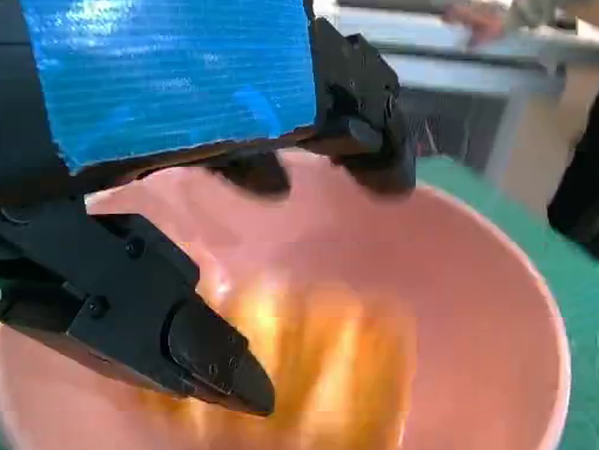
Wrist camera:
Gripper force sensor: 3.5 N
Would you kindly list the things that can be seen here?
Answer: In view are a black robotic hand with blue tape on it, a pink bowl, a blurry orange-yellow item and a green surface.
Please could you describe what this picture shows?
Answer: A black mechanical hand with a patch of blue tape is held over a pink bowl containing something blurry and orange-yellow, with a green surface beneath and a blurred background.
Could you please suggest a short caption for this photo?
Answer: A black robotic hand reaches into a pink bowl.
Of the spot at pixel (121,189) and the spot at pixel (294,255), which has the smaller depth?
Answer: The spot at pixel (121,189) is closer to the camera.
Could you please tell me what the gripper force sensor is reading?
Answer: The gripper force sensor reads 3.5 N.
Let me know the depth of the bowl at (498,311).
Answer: About 19.0 cm from the camera.
